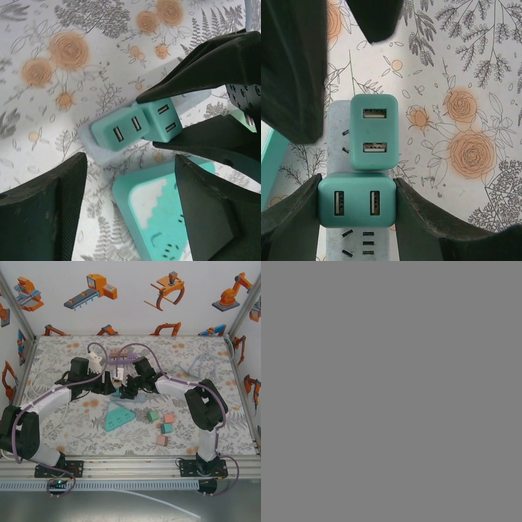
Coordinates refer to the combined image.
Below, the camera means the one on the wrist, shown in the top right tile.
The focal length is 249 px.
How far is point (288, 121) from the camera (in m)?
0.08
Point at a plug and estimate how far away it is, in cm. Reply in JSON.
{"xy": [357, 200], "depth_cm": 12.4}
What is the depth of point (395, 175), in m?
0.20
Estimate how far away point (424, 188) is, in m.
0.20
